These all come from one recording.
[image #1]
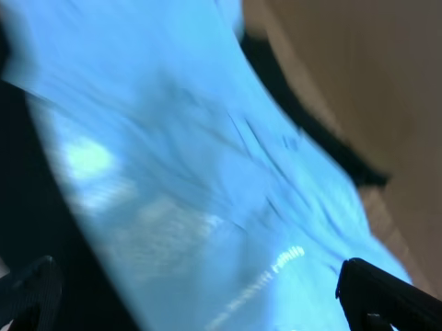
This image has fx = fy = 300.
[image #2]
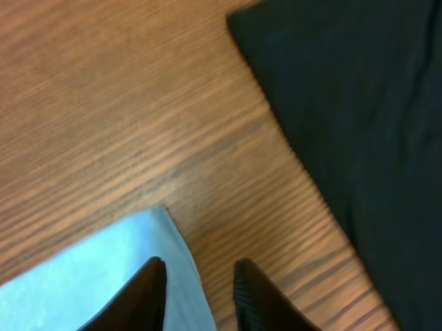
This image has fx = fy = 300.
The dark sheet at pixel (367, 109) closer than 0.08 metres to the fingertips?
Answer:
no
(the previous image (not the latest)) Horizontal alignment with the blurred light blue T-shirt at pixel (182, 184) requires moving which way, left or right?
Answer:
From what I can see, left.
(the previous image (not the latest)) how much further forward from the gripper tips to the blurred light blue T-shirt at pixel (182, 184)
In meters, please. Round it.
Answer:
Roughly 0.12 metres ahead of the tips.
